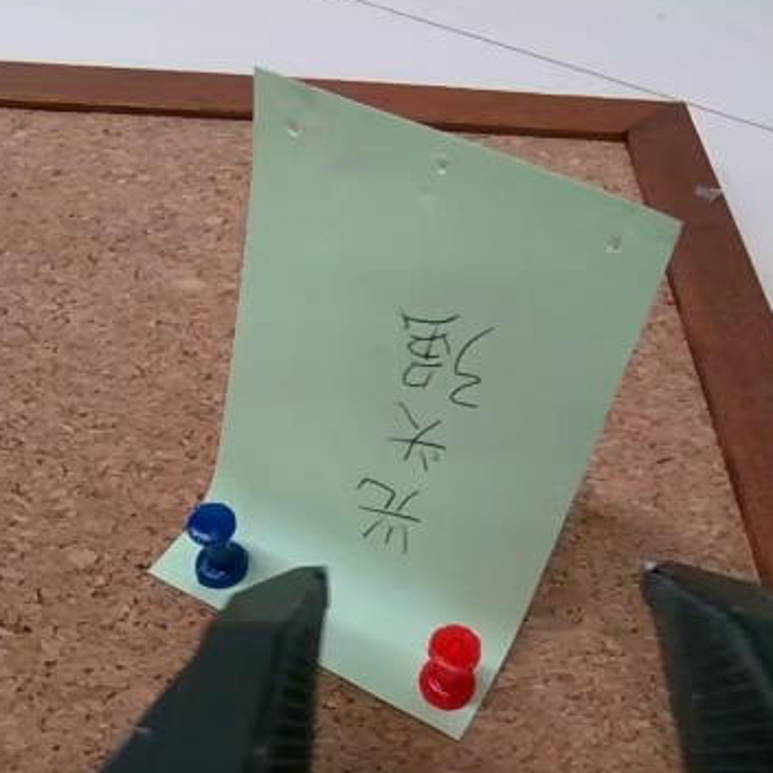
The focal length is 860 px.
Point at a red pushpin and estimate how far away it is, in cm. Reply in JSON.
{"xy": [453, 662], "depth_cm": 10.6}
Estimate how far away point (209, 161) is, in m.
0.189
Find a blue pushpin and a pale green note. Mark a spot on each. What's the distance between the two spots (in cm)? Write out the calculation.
Blue pushpin: pixel (216, 543), depth ≈ 11.6 cm
Pale green note: pixel (444, 409), depth ≈ 10.9 cm
Difference in the image plane ≈ 3.5 cm
Depth difference = 11.6 − 10.9 = 0.7 cm
Distance = √(difference in the image plane² + depth difference²) = √(3.5² + 0.7²) = 3.6 cm
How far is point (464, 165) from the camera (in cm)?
9.4
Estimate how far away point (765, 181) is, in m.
0.219
